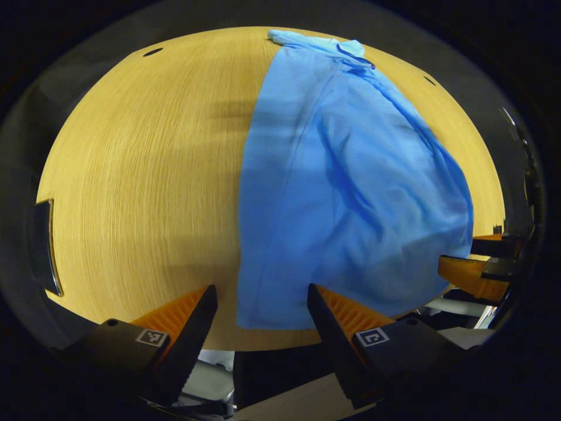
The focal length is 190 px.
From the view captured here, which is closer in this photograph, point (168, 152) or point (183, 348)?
point (183, 348)

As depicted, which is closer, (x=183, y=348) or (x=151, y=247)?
(x=183, y=348)

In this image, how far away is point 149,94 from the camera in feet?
0.49

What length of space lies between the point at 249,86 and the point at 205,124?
76 mm

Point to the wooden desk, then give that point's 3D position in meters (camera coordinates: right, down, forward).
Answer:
(140, 175), at (-0.130, -0.039, 0.137)

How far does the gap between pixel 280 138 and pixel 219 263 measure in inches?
5.15

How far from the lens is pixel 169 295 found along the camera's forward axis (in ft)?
0.41

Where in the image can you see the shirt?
(351, 187)

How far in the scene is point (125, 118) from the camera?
14.2 cm

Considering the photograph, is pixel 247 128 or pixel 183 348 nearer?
pixel 183 348

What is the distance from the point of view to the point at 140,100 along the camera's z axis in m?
0.15

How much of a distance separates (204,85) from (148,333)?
0.862 feet

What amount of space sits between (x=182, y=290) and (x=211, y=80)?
0.851 ft

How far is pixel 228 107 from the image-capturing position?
158mm

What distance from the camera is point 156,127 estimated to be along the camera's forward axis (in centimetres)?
14.5

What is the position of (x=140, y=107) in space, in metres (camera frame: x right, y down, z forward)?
(-0.166, -0.146, 0.146)

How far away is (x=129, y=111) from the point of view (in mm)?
143

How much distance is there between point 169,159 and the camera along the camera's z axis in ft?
0.47

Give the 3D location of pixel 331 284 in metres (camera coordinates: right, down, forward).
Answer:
(0.045, 0.071, 0.145)
